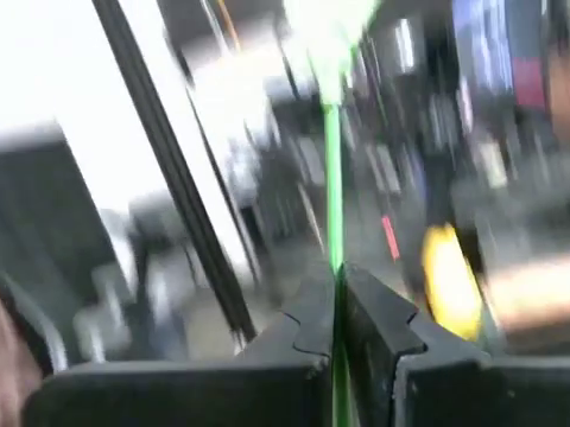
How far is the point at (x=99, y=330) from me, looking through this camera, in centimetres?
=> It's roughly 179.6 centimetres from the lens.
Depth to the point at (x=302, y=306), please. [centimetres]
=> Close to 7.6 centimetres.
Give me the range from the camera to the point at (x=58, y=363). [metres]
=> Estimated at 1.785 metres.
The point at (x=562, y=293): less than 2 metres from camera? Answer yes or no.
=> Yes
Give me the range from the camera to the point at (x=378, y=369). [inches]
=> I'd say 2.7 inches.
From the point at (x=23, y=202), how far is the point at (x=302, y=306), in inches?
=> Approximately 98.4 inches.
